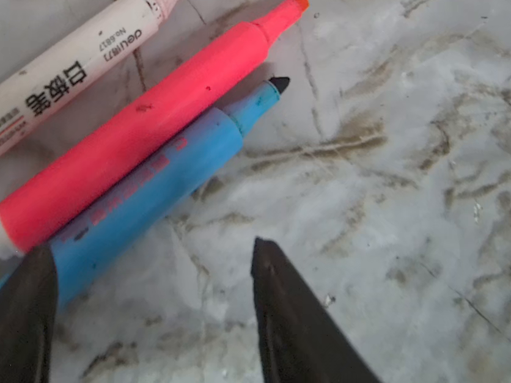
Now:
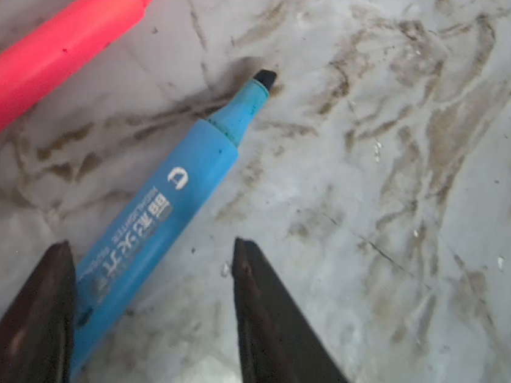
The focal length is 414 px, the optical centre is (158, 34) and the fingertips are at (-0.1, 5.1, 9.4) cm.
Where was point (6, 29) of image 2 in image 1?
[151, 62]
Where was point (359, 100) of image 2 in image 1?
[459, 160]
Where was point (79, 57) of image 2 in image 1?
[215, 94]
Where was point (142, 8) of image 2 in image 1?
[263, 56]
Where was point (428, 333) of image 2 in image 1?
out of view
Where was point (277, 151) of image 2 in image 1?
[379, 198]
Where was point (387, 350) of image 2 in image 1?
out of view
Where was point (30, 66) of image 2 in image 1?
[180, 100]
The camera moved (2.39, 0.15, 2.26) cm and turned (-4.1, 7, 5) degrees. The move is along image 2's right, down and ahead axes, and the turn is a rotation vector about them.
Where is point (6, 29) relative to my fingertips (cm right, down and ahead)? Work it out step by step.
In image 1: (151, 62)
Lens distortion: small
With the camera's turn undone = (151, 62) rotated by (4.1, -7, -5) degrees = (101, 35)
Shift in x = 101 - 6 = 95 px
Pixels from centre = 101 - 158 = -57 px
Depth = (focal length · move right - pixels from centre · move ahead) / shift = (414 · 2.39 - (-57) · 2.26) / 95 = (989.46 - (-128.82)) / 95 = 1118.28 / 95 = 11.8 cm
Right of the camera = (x - centre x) · depth / focal length = (6 - 158) · 11.8 / 414 = -4.3 cm
Down from the camera = (y - centre y) · depth / focal length = (29 - 34) · 11.8 / 414 = -0.1 cm
From the fingertips = (right, down, depth) - fingertips = (-4.3, -0.1, 11.8) - (-0.1, 5.1, 9.4) = (-4.2, -5.2, 2.4) cm
Would closing now pinch that exact spot? no
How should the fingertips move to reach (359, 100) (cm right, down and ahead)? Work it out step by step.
In image 1: (459, 160)
Lens distortion: small
With the camera's turn undone = (459, 160) rotated by (4.1, -7, -5) degrees = (391, 98)
Shift in x = 391 - 359 = 32 px
Pixels from centre = 391 - 158 = 233 px
Depth = (focal length · move right - pixels from centre · move ahead) / shift = (414 · 2.39 - 233 · 2.26) / 32 = (989.46 - 526.58) / 32 = 462.88 / 32 = 14.5 cm
Right of the camera ≈ 7.0 cm
Down from the camera ≈ 2.1 cm
From the fingertips = (right, down, depth) - fingertips = (7.0, 2.1, 14.5) - (-0.1, 5.1, 9.4) = (7.1, -3.0, 5.1) cm
Would closing now pinch that exact spot? no
